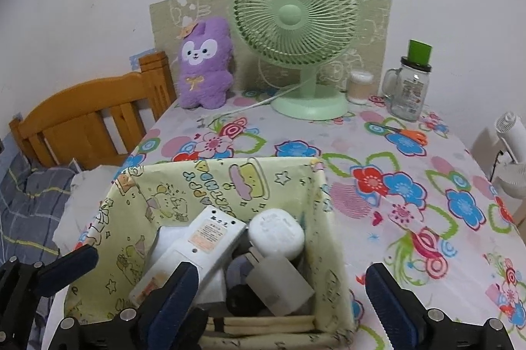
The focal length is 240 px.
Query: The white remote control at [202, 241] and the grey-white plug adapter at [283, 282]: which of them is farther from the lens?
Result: The white remote control is deeper.
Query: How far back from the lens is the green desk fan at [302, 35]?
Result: The green desk fan at [302, 35] sits about 11.6 inches away.
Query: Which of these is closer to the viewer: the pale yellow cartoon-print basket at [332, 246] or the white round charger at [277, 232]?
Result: The pale yellow cartoon-print basket is closest.
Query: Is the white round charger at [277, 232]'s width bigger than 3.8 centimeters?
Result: Yes
